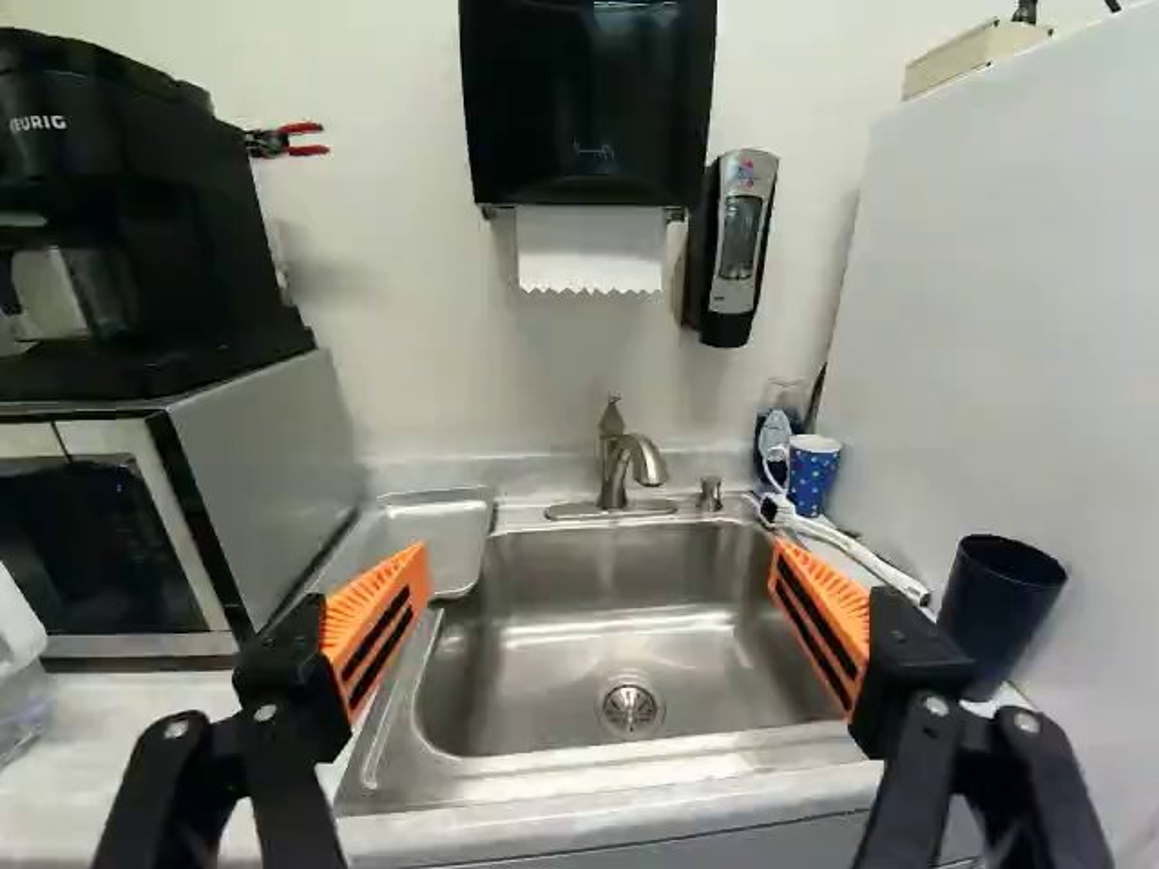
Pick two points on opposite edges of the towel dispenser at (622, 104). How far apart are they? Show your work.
Real size ≈ 28.6 cm
Edges: (464, 104), (708, 104)
Apparent size = 708 − 464 = 244 px
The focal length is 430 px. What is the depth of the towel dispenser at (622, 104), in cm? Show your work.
Distance from the camera = focal length × real size ÷ apparent size = 430 × 28.6 ÷ 244 = 50.4 cm
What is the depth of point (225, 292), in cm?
51.8
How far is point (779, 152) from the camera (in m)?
0.72
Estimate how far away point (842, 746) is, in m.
0.43
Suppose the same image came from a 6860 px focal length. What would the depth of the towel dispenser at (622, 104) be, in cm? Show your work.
Distance from the camera = focal length × real size ÷ apparent size = 6860 × 28.6 ÷ 244 = 804.1 cm
